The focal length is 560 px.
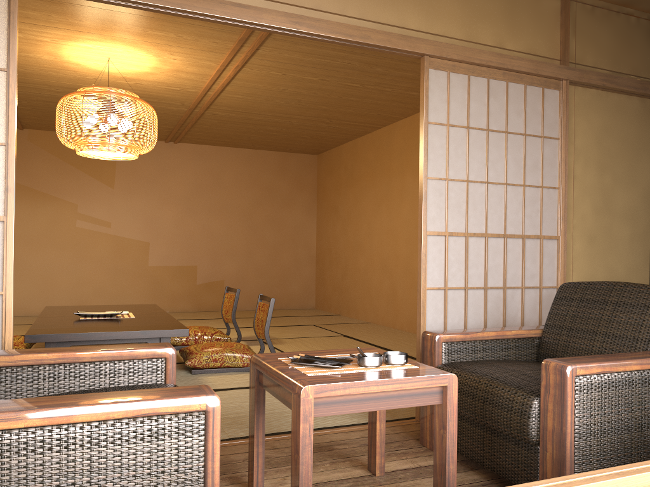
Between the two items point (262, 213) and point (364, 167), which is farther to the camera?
point (262, 213)

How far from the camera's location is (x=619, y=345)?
232cm

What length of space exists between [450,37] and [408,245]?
3616mm

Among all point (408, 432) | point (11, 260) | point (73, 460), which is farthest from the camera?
point (408, 432)

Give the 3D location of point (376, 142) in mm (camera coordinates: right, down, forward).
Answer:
(668, -1453, 7267)

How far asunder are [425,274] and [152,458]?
6.37 ft

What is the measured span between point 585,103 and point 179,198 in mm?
6096

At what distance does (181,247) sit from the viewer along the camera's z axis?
830 cm

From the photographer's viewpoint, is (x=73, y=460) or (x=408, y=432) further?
(x=408, y=432)

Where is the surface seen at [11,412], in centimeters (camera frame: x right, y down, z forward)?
(-67, 34, 121)

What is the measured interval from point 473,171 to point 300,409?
3133 millimetres

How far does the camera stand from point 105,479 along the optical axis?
128 centimetres

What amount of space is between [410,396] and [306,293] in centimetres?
733

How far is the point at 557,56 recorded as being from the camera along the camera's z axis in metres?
3.40

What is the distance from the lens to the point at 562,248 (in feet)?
11.0

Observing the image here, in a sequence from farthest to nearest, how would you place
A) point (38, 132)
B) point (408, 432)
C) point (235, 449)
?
point (38, 132) > point (408, 432) > point (235, 449)

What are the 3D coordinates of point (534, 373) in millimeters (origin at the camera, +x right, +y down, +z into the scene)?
(841, 475, 2257)

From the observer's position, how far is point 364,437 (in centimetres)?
271

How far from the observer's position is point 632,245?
3.66 m

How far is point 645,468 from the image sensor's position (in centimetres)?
127

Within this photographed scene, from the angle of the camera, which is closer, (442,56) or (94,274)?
(442,56)

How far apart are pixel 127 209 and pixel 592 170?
634cm

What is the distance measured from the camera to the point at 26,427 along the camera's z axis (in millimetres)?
1218
